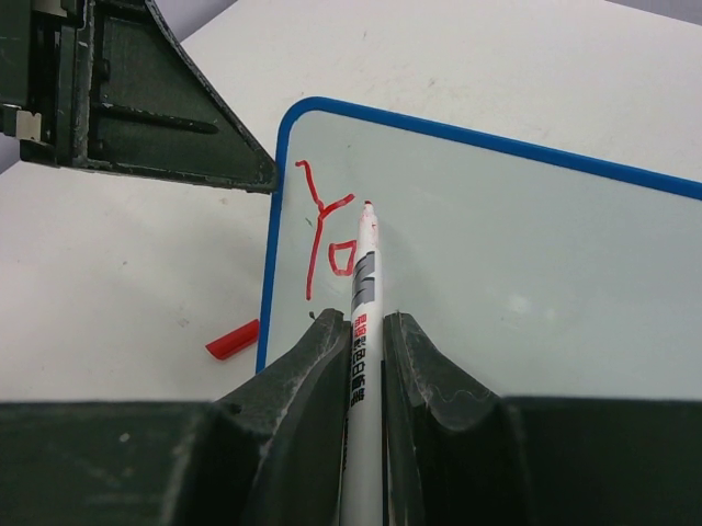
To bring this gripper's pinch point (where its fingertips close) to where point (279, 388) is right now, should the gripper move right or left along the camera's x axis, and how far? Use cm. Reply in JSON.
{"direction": "left", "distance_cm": 1.7}

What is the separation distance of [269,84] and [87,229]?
237 millimetres

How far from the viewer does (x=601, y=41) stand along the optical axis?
49.7cm

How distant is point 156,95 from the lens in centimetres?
19.7

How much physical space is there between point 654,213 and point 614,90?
35.5cm

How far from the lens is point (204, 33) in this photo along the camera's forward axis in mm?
594

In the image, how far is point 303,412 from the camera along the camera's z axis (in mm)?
71

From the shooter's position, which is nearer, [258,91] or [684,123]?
[684,123]

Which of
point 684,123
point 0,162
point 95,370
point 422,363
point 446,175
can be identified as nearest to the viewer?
point 422,363

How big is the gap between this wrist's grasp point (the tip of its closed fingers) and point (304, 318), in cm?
11.0

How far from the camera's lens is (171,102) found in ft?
0.654

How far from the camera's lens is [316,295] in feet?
0.811

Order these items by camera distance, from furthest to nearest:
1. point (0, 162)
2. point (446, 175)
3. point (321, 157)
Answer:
point (0, 162) > point (321, 157) > point (446, 175)

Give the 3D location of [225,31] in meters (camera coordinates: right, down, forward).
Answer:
(-0.154, -0.285, 0.590)

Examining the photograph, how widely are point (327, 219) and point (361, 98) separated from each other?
0.994 feet

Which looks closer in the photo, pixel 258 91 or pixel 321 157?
pixel 321 157

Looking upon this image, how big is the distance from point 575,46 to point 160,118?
1.547ft

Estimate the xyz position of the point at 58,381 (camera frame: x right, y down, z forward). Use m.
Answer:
(-0.218, 0.089, 0.365)

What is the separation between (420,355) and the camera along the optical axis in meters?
0.101

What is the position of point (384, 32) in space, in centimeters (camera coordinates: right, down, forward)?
(3.9, -26.9, 55.0)

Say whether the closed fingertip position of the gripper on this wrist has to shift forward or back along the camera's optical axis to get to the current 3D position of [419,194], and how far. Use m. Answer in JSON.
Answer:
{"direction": "forward", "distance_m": 0.059}

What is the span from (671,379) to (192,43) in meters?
0.603

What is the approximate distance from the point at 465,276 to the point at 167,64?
0.153m

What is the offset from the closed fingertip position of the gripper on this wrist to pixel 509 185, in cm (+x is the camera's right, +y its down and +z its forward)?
(6.0, -5.0, 4.2)

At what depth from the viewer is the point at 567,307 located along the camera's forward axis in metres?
0.194

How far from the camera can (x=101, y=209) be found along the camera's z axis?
455 millimetres

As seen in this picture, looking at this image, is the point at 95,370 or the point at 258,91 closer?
the point at 95,370
